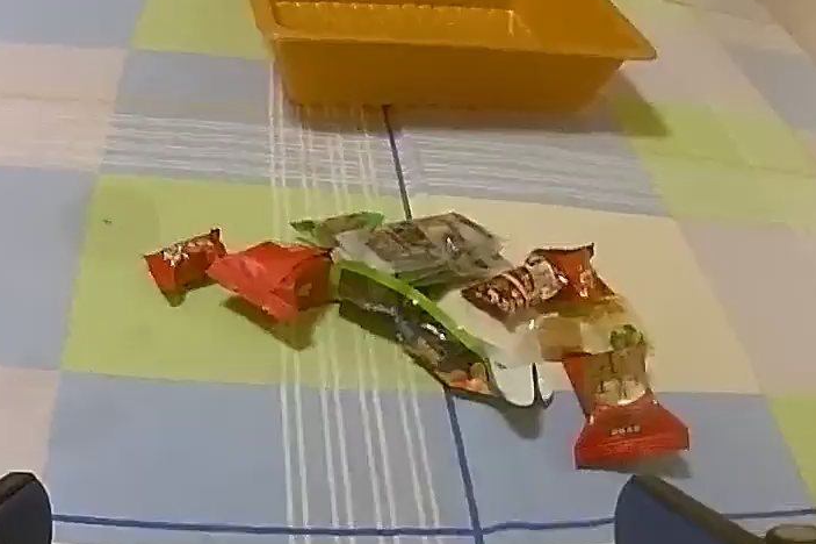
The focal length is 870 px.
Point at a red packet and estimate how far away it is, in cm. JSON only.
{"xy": [276, 277], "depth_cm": 40.4}
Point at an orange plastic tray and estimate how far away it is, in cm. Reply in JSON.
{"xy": [341, 47], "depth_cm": 51.6}
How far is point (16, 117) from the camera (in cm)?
51.6
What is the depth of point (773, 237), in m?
0.533
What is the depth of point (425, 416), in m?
0.390
